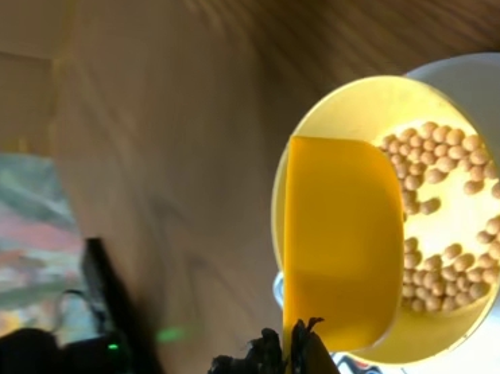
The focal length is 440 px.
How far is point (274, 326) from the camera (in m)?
0.358
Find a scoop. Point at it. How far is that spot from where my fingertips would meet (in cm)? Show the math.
Where the fingertips would meet: at (272, 373), depth: about 9.5 cm
Scoop: at (341, 213), depth: about 11.7 cm
Ahead = object depth - fingertip depth = 11.7 - 9.5 = 2.2 cm
Right of the fingertips: about 1.8 cm
Down from the fingertips: about -3.5 cm
Straight-line distance = sqrt(ahead^2 + right^2 + down^2) = sqrt(2.2^2 + 1.8^2 + (-3.5)^2) = 4.5 cm
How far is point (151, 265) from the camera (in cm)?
53.3
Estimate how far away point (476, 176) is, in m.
0.182
